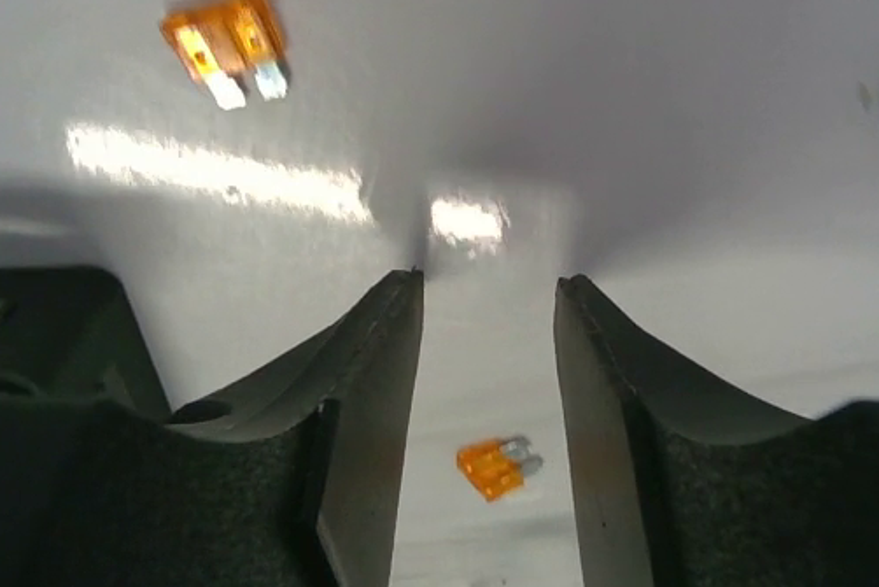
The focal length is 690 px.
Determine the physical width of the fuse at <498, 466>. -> Best guess: 0.019 m.
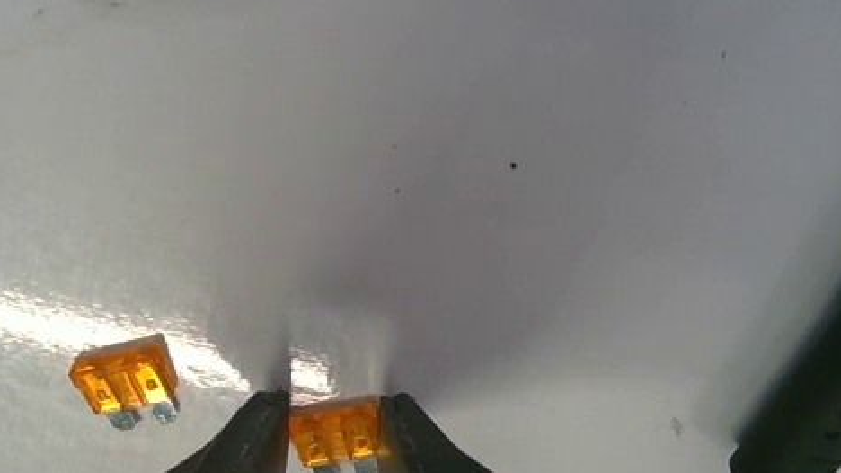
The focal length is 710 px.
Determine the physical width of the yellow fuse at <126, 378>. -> Best guess: 0.019 m.
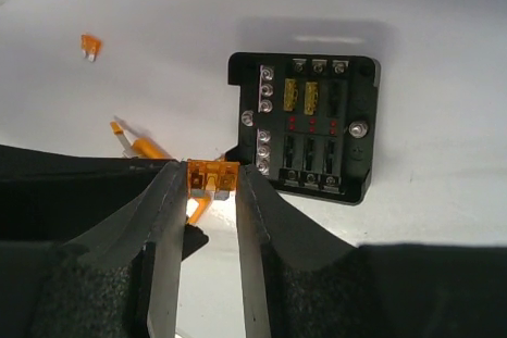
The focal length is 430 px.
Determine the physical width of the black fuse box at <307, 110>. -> Best guess: 0.084 m.
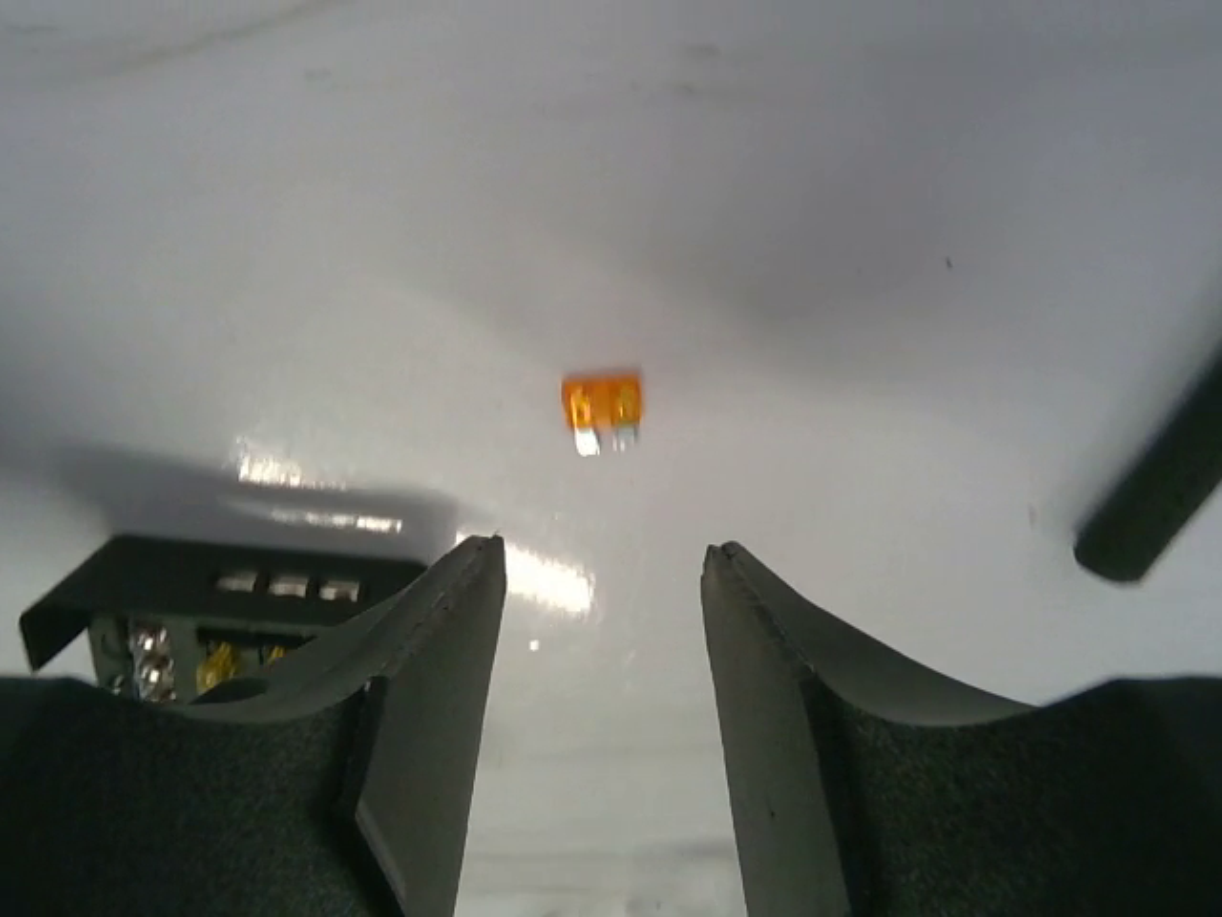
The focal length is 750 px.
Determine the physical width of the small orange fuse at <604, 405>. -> Best guess: 0.018 m.
